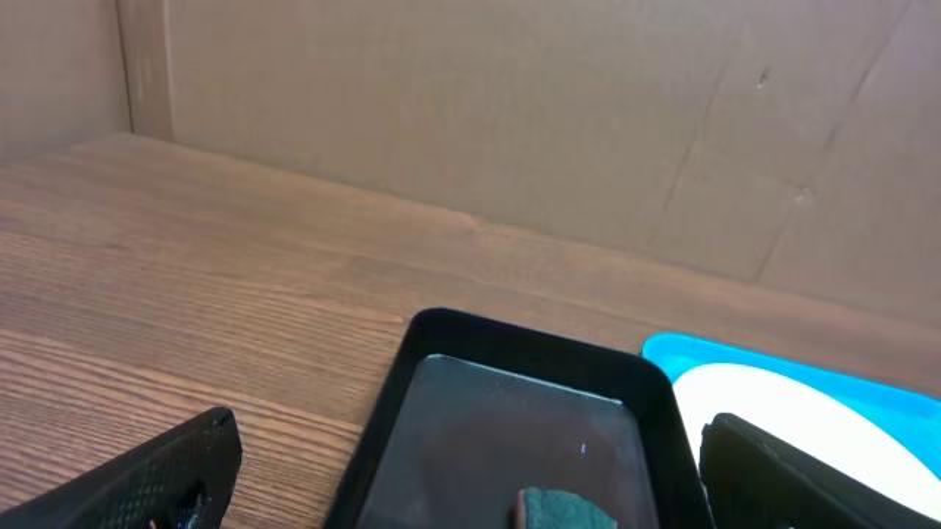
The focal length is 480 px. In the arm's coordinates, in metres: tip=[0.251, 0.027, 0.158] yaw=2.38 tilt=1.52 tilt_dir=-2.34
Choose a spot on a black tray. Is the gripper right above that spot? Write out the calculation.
Black tray: pixel (518, 409)
Going straight down, the gripper lands: below the image
Gap right in the image ≈ 0.068 m
Gap up in the image ≈ 0.179 m
Image right, in the arm's axes = (cos(yaw), sin(yaw)) = (cos(2.38), sin(2.38)) = (-0.724, 0.690)
Image up, in the arm's axes = (-sin(yaw), cos(yaw)) = (-0.690, -0.724)
Move = gap right × image right + gap up × image up = 0.068 × (-0.724, 0.690) + 0.179 × (-0.690, -0.724) = (-0.173, -0.083) m
Goal = tip + move = (0.251, 0.027) + (-0.173, -0.083) = (0.078, -0.056) m
Length of the move = √((-0.173)² + (-0.083)²) = 0.192 m
Lined up (within 0.02 m)? 0.192 ≥ 0.02, so no
